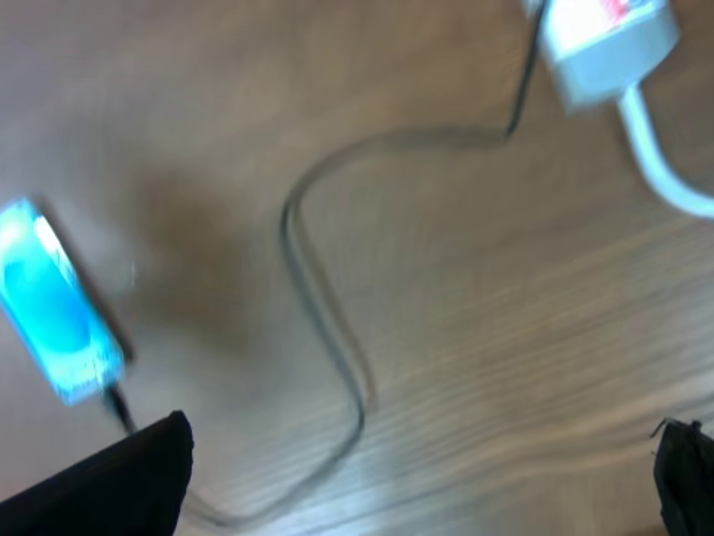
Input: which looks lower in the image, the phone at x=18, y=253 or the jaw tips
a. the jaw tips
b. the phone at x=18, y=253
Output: a.
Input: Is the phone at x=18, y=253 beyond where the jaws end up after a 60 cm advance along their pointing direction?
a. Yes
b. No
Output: b.
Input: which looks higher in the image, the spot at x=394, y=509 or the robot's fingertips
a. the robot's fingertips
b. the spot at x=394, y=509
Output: a.
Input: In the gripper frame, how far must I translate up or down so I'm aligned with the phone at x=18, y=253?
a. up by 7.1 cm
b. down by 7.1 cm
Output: b.
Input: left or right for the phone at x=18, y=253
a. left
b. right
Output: a.
